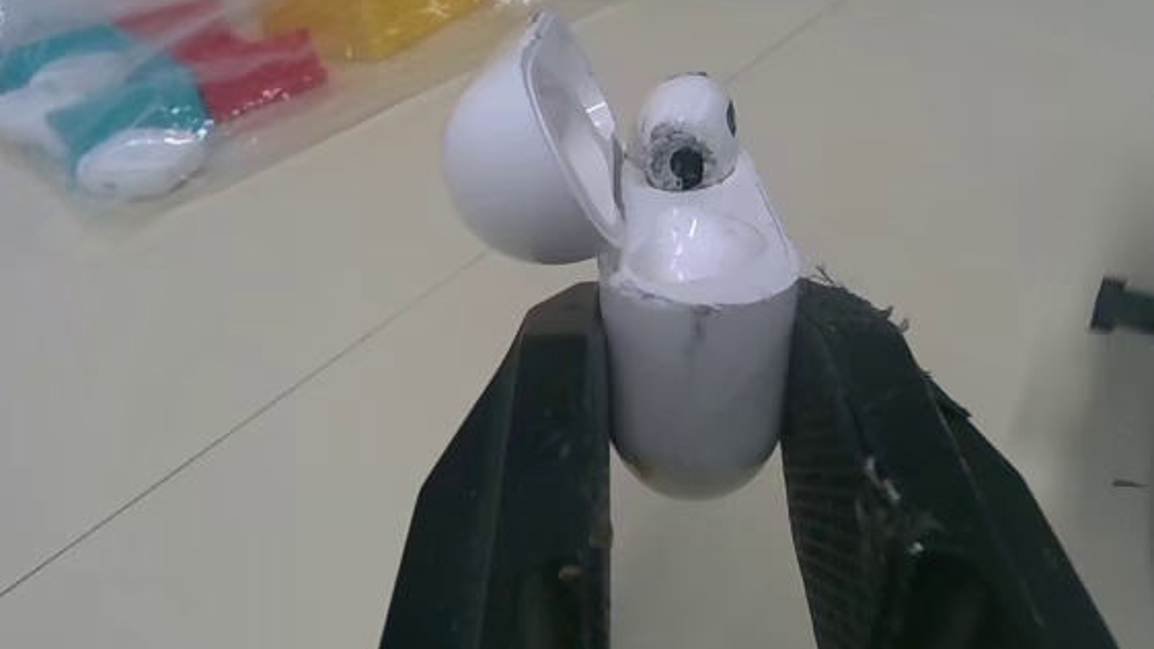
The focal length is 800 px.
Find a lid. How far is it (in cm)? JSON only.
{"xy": [534, 155], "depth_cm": 7.3}
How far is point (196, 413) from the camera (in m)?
0.24
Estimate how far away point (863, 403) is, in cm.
6.7
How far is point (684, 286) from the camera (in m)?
0.07
